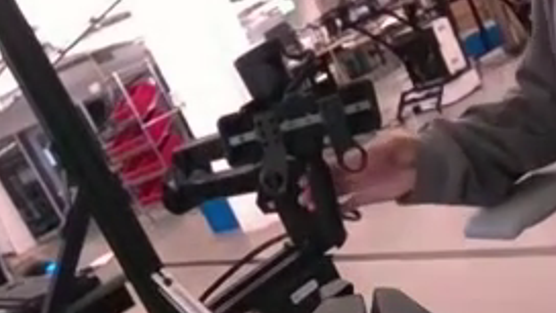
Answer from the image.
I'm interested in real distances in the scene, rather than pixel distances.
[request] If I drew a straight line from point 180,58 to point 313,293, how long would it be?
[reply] 294 cm
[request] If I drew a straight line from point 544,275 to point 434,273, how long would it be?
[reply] 44 cm
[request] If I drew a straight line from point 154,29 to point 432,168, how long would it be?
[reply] 316 cm
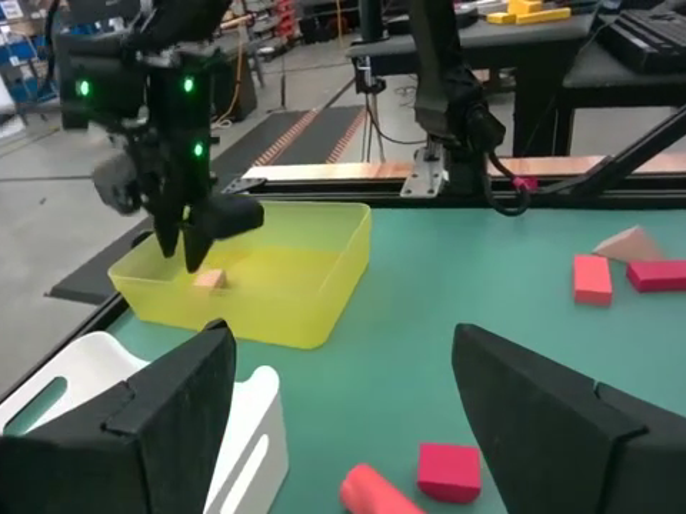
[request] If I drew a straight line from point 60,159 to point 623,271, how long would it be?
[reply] 483 cm
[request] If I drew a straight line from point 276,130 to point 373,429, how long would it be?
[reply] 366 cm
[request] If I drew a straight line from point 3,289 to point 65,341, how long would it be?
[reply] 240 cm
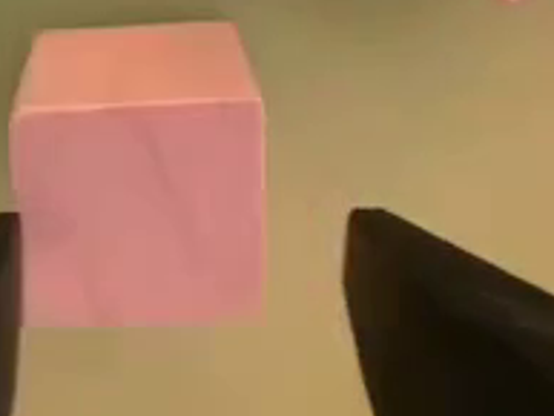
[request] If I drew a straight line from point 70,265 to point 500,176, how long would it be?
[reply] 8 cm
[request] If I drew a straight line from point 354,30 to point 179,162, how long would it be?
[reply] 5 cm
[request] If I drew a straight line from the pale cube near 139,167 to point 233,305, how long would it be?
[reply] 2 cm
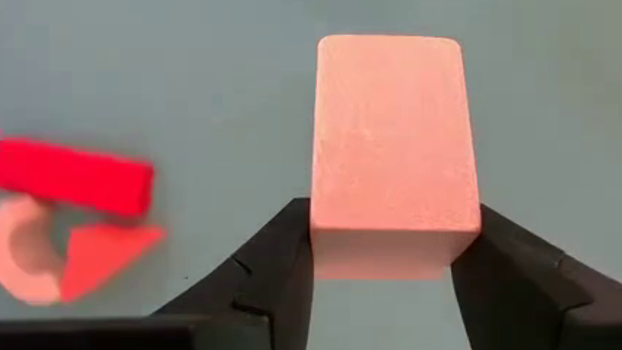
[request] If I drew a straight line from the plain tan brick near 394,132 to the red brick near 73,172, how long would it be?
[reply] 24 cm
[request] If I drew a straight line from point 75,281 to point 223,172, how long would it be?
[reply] 10 cm
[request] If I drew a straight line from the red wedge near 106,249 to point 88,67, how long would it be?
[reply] 11 cm
